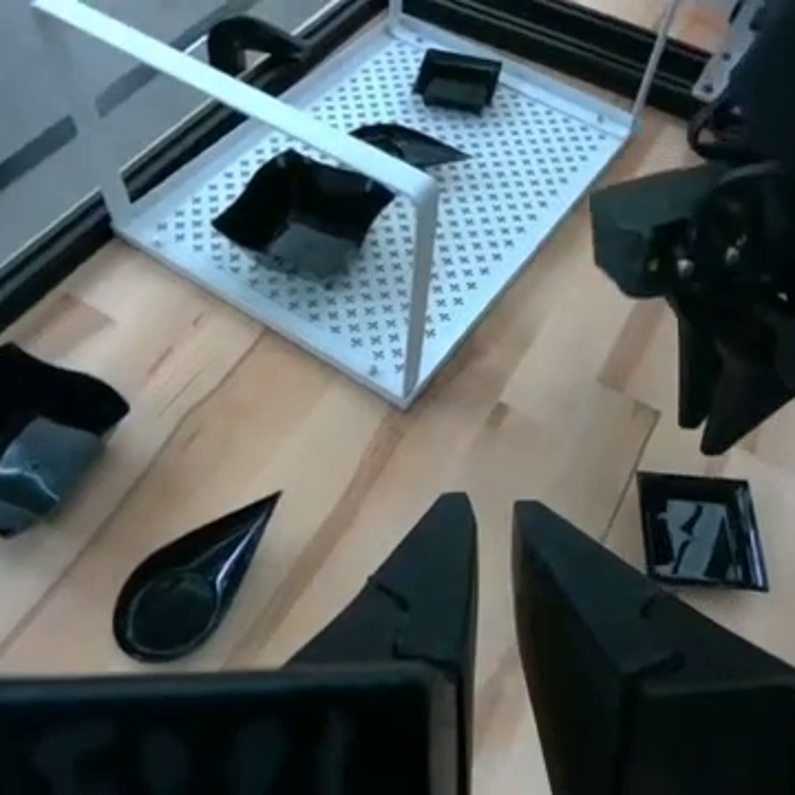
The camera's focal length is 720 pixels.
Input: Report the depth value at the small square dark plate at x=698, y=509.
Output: Somewhere near 38.3 centimeters.
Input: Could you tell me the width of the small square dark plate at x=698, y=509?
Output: Close to 6.0 centimeters.
